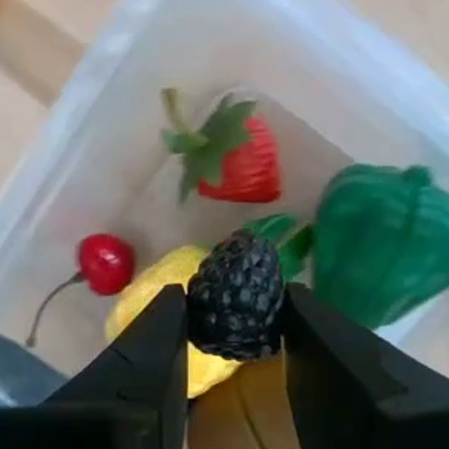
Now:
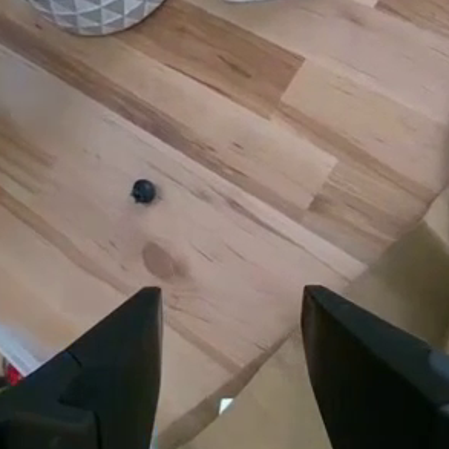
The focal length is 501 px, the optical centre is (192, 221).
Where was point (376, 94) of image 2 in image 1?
out of view
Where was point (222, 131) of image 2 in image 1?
out of view
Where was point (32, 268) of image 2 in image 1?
out of view
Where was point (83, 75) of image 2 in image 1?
out of view
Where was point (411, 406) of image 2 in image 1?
on the gripper
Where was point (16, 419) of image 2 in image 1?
on the gripper
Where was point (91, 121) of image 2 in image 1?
out of view
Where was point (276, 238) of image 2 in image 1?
out of view
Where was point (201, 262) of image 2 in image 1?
out of view
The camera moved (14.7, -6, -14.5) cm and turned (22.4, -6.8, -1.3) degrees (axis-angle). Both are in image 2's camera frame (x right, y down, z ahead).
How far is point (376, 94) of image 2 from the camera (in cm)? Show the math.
In image 1: out of view, so can't triangulate
Depth by eye ≈ 28.8 cm
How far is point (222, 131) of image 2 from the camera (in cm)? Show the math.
In image 1: out of view, so can't triangulate
Depth by eye ≈ 31.3 cm
